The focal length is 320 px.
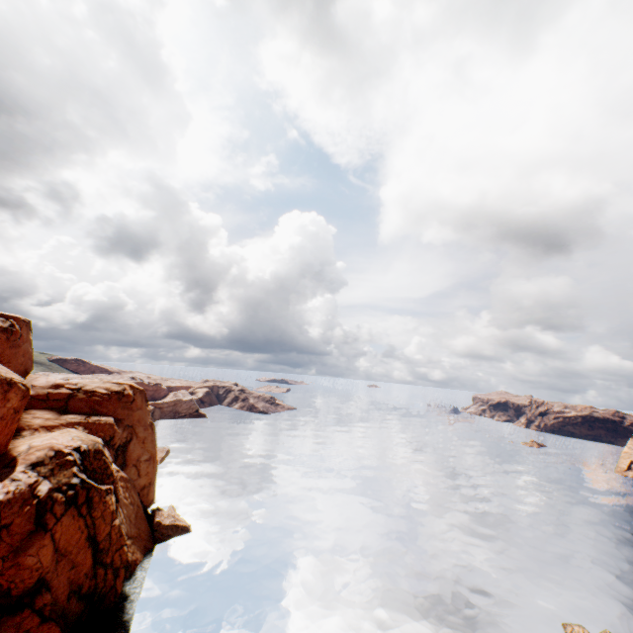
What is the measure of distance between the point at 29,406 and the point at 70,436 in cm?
1330

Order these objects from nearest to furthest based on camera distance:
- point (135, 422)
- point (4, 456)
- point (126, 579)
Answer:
point (4, 456) < point (126, 579) < point (135, 422)

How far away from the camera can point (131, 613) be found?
3084 cm

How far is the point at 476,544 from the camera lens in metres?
48.8

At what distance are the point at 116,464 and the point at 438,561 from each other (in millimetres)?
46650

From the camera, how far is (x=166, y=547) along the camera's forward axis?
41.7 m

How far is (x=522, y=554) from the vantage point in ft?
154

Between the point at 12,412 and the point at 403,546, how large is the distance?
50976 mm

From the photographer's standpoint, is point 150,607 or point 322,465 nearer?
point 150,607

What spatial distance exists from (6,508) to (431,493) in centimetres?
6900

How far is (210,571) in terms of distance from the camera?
124 ft

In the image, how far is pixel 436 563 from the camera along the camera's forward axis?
142ft

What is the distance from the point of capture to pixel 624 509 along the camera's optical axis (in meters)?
67.2

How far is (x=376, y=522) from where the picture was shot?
173ft

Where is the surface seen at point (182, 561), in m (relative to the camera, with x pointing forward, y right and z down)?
(39.25, -16.62, 30.36)

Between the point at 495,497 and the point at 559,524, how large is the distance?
464 inches

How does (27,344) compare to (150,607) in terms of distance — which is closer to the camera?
(150,607)

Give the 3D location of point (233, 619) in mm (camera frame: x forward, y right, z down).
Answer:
(31281, -8162, 29962)

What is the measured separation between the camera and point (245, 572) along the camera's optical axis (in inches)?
1506

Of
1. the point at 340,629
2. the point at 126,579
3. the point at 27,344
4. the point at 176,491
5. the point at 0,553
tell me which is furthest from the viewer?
the point at 176,491

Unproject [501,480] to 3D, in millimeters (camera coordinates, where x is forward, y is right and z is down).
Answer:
(79688, 46692, 41213)

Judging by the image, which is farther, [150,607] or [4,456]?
[150,607]

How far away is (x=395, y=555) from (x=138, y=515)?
35.4 metres
